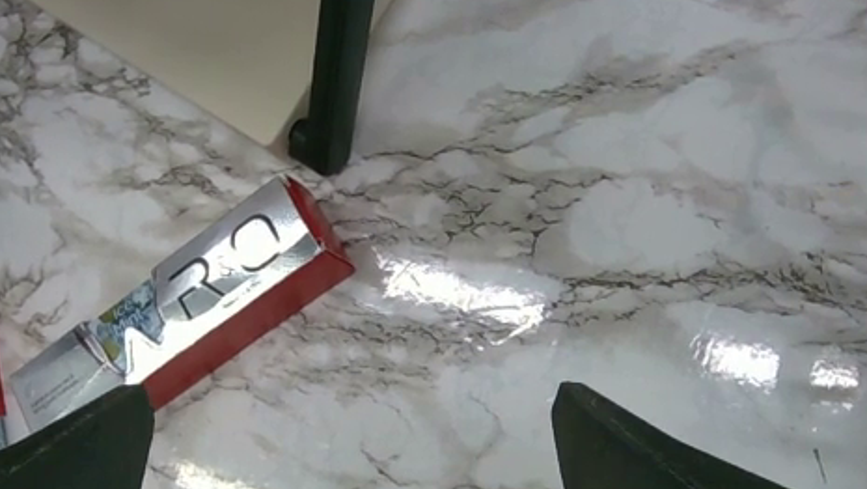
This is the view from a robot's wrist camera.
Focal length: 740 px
The camera is separated from the box at (271, 254) by 342 mm.
In this image, the box at (271, 254) sits on the gripper's left.
